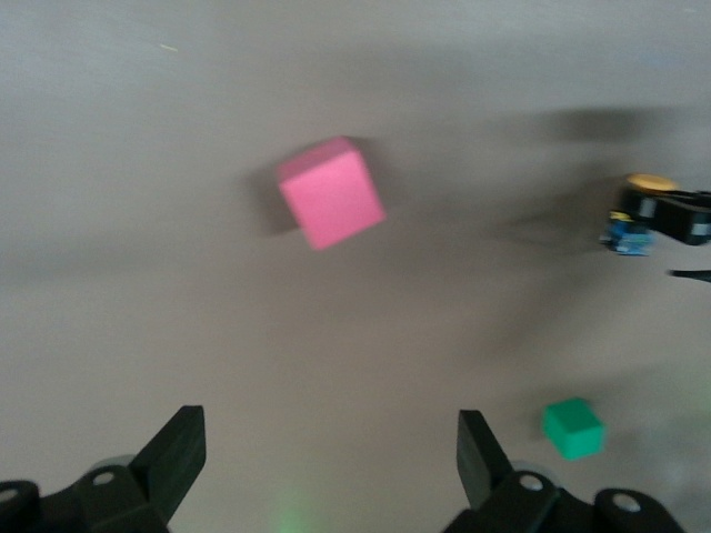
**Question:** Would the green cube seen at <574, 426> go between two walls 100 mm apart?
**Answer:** yep

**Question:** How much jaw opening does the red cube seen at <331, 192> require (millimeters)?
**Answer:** 64

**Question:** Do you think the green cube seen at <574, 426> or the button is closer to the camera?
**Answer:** button

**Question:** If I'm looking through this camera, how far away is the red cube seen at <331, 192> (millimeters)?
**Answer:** 317

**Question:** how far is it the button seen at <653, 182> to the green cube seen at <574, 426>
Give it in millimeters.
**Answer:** 305

